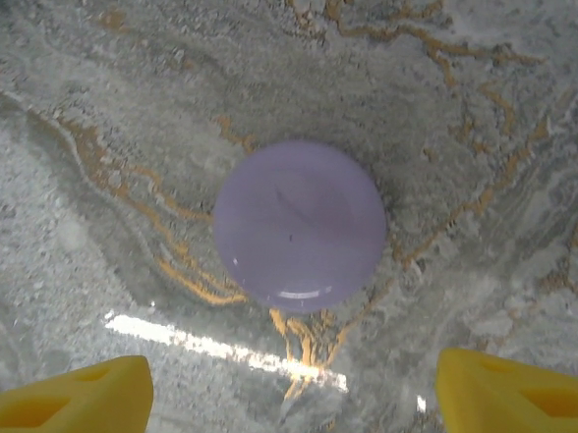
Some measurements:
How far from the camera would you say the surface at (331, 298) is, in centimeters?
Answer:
About 10.8 centimetres.
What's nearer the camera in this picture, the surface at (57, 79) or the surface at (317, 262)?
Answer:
The surface at (317, 262).
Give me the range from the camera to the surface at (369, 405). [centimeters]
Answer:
About 13.2 centimetres.
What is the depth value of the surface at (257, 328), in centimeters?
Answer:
About 13.3 centimetres.
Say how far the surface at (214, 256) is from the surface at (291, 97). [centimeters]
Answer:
About 5.8 centimetres.
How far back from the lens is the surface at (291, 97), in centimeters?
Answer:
About 11.5 centimetres.
